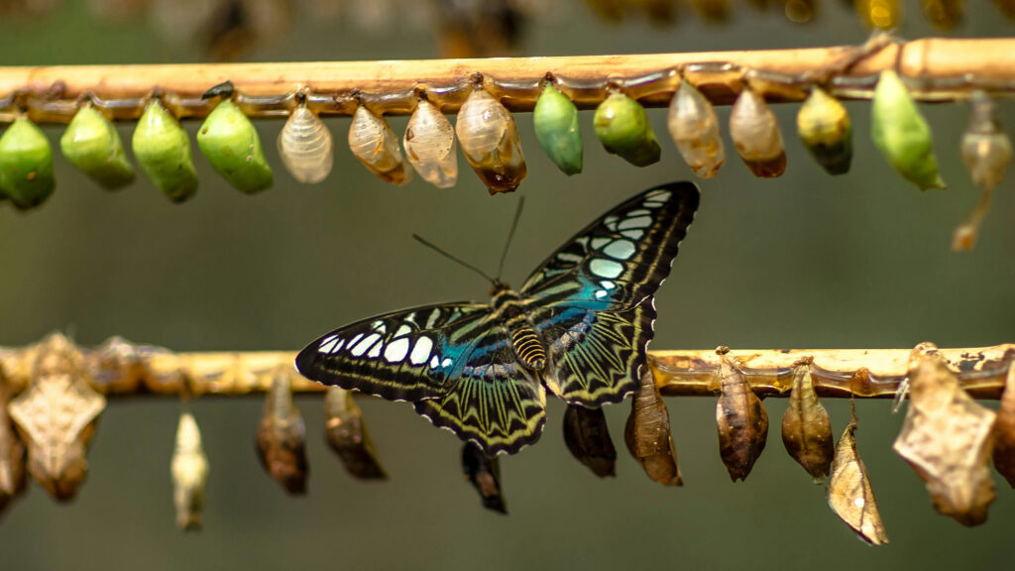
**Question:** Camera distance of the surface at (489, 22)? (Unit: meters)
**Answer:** Roughly 0.349 m.

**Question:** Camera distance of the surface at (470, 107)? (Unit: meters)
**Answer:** Roughly 0.255 m.

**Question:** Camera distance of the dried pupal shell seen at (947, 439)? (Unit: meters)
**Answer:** Roughly 0.237 m.

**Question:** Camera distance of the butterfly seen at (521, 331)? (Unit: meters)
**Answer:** Roughly 0.273 m.

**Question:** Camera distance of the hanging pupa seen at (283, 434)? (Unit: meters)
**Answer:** Roughly 0.288 m.

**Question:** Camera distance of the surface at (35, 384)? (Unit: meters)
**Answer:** Roughly 0.294 m.

